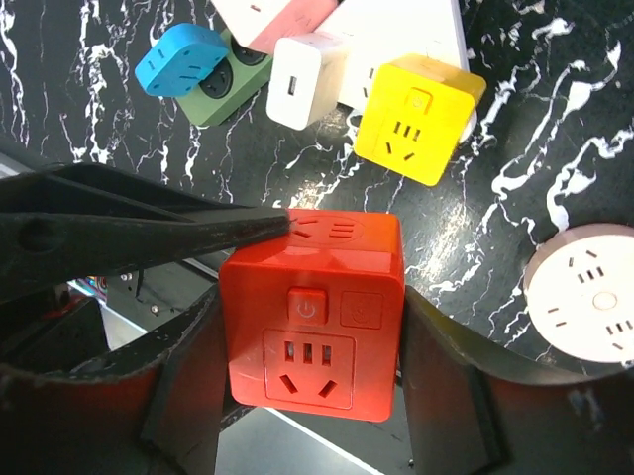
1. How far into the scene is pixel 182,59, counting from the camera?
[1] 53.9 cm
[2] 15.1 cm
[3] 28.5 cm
3
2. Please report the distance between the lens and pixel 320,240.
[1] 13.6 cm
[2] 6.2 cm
1
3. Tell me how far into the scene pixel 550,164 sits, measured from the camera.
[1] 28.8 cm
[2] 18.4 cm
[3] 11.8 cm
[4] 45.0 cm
1
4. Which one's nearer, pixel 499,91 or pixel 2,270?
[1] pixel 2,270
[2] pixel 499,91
1
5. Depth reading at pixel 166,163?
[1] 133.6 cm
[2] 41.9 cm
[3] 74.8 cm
2
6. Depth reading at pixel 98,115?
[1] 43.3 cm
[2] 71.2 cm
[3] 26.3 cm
1
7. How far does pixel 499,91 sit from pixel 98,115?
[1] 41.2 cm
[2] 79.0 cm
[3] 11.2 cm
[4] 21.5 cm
1
